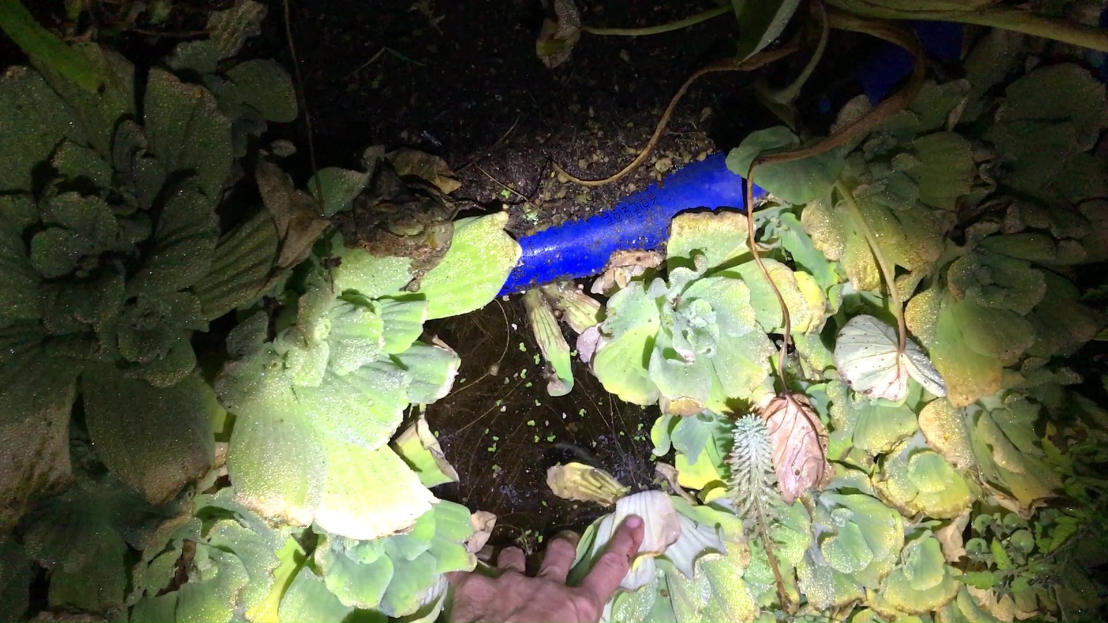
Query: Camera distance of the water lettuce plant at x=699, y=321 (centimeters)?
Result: Somewhere near 62.7 cm.
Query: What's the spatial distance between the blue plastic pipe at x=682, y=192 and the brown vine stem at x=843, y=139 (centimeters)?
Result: Estimated: 12.9 cm.
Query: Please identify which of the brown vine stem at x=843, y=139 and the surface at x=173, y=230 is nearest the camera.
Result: The surface at x=173, y=230 is nearer the lens.
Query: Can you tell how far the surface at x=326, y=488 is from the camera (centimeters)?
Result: Looks like 57.7 cm.
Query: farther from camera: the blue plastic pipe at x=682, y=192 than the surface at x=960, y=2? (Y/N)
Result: Y.
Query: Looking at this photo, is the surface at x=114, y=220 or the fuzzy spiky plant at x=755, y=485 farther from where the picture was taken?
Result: The fuzzy spiky plant at x=755, y=485 is the farther one.
